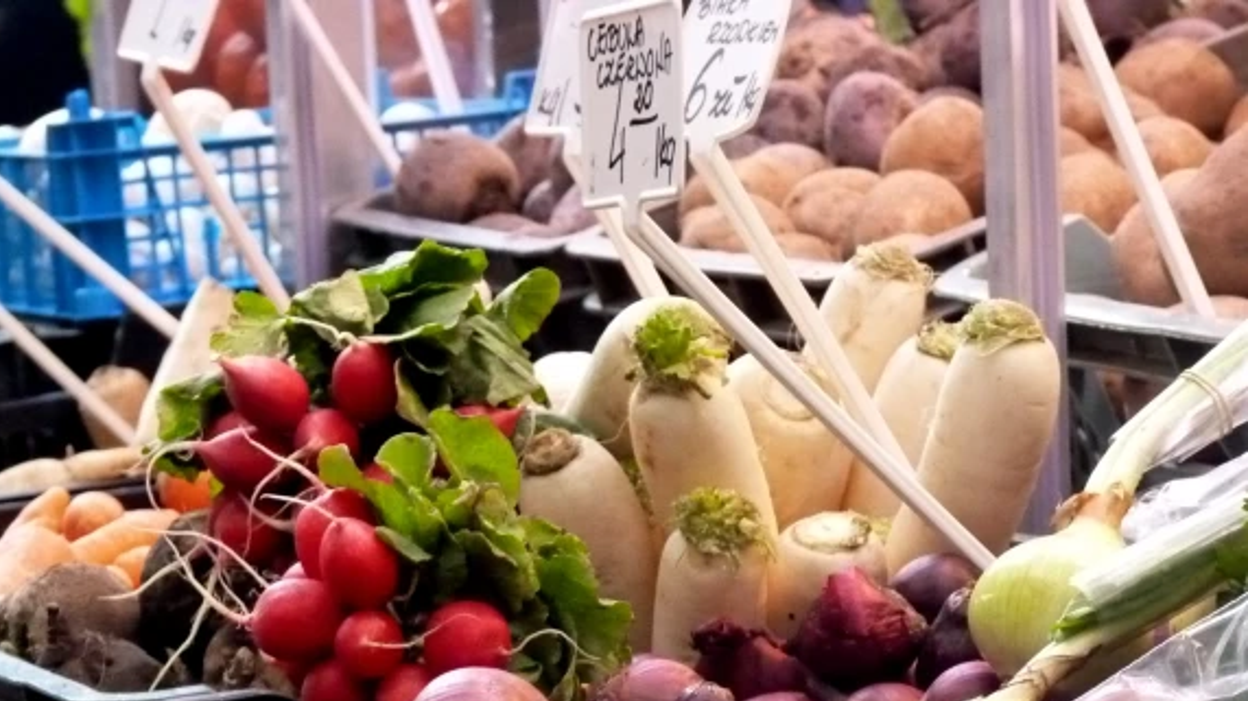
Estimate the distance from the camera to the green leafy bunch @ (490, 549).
approximately 1.79 m

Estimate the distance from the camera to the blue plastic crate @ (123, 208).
approximately 3.07 m

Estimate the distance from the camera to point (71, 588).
approximately 2.00 m

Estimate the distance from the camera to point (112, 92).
approximately 3.77 m

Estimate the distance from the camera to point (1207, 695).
approximately 1.55 m

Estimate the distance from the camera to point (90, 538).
approximately 2.34 m

